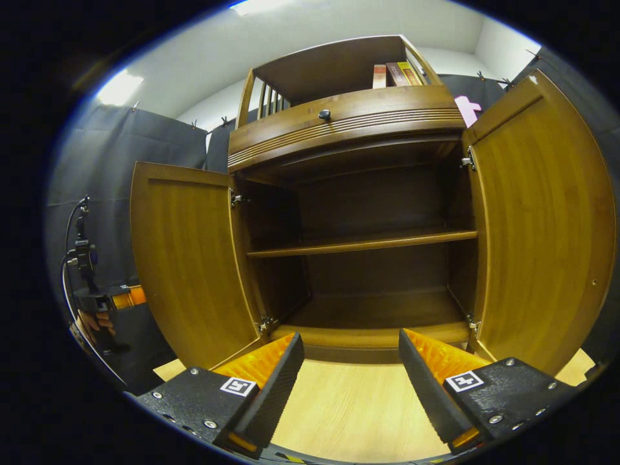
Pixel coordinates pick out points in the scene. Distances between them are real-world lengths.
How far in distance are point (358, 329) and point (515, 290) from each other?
1.419ft

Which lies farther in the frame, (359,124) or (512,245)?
(359,124)

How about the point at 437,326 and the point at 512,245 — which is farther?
the point at 437,326

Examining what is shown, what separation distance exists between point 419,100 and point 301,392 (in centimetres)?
80.9

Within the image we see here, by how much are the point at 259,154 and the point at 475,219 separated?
513 mm

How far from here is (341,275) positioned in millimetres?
806

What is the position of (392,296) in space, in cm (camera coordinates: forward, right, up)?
(70.8, 31.0, -27.8)

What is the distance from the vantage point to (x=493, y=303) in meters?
0.235

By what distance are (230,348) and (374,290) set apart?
1.891ft

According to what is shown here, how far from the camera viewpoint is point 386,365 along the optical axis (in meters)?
0.416

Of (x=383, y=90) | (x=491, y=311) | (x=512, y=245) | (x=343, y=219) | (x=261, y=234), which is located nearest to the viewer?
(x=512, y=245)

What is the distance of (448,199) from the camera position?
505mm

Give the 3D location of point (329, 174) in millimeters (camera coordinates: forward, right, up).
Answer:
(660, 59, 220)

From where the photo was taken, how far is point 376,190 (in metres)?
0.728

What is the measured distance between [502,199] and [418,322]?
16.96 inches

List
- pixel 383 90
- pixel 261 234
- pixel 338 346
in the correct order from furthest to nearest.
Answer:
pixel 261 234 → pixel 338 346 → pixel 383 90

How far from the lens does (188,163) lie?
1113mm

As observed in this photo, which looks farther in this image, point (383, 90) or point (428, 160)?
point (428, 160)

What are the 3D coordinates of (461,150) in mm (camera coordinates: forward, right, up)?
(307, 299, 196)

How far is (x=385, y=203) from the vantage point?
720 millimetres

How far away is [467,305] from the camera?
37.9cm

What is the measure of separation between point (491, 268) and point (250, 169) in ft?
1.934

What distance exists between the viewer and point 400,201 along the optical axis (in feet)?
2.291
